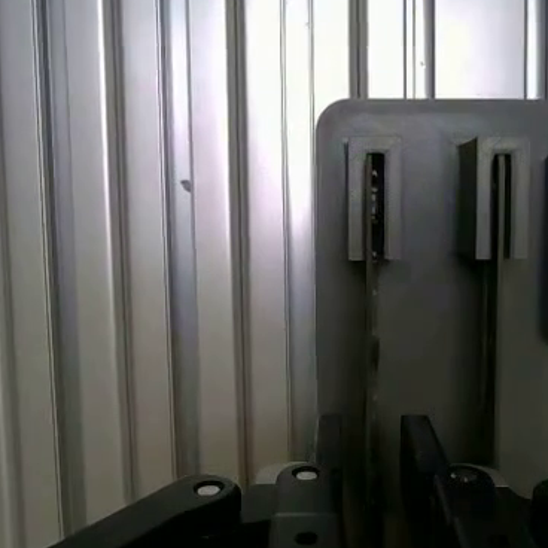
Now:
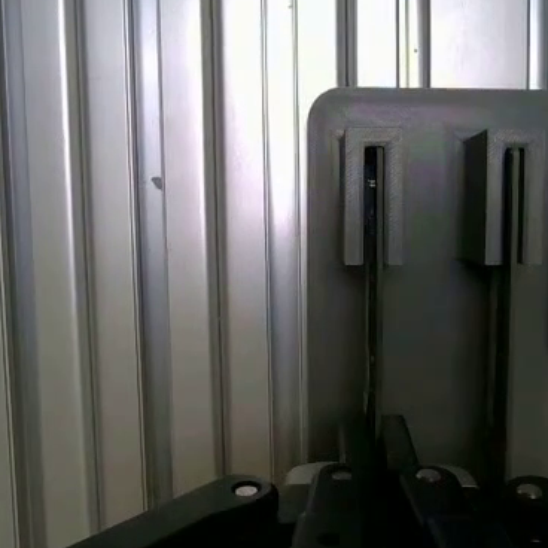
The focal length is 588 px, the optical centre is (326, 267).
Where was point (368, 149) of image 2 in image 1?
[371, 155]
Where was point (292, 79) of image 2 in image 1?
[308, 91]
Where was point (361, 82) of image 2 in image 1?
[371, 93]
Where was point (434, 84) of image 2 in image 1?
[437, 93]
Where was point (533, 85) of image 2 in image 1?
[531, 92]
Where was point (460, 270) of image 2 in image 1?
[460, 264]
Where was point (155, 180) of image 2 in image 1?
[184, 184]
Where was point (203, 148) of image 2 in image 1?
[227, 154]
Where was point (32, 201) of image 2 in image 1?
[75, 203]
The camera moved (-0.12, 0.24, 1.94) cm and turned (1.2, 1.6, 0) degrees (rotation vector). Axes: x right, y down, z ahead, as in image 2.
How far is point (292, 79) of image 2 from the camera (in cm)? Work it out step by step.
Same point in image 1: (308, 91)
Lens distortion: small
Corrected for the turn = (308, 91) rotated by (-1.2, -1.6, 0) degrees = (292, 104)
Disparity in y = 104 - 79 = 25 px
Pixels from centre = 104 - 267 = -163 px
Depth = (focal length * move down - pixels from centre * move ahead) / disparity = (588 * 0.24 - (-163) * 1.94) / 25 = (141.12 - (-316.22)) / 25 = 457.34 / 25 = 18.3 cm
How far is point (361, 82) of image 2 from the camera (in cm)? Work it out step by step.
Same point in image 1: (371, 93)
Lens distortion: small
Corrected for the turn = (371, 93) rotated by (-1.2, -1.6, 0) degrees = (354, 107)
Disparity in y = 107 - 82 = 25 px
Pixels from centre = 107 - 267 = -160 px
Depth = (focal length * move down - pixels from centre * move ahead) / disparity = (588 * 0.24 - (-160) * 1.94) / 25 = (141.12 - (-310.4)) / 25 = 451.52 / 25 = 18.1 cm
